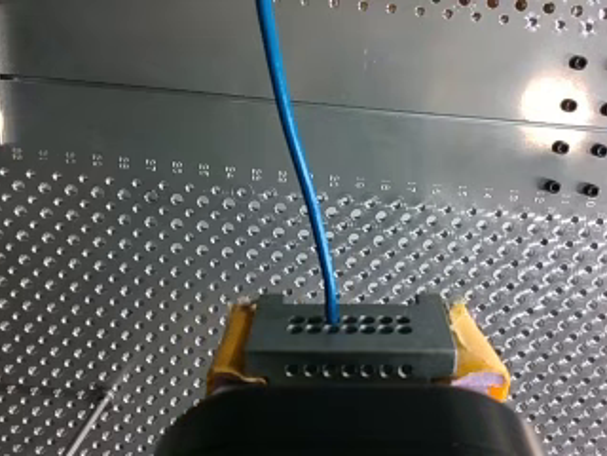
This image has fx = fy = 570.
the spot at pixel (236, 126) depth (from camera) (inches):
17.0
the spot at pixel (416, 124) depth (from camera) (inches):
16.7
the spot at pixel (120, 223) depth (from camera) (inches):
18.0
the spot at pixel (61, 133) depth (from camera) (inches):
17.3
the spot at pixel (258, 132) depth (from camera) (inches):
17.0
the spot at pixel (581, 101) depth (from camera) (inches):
16.2
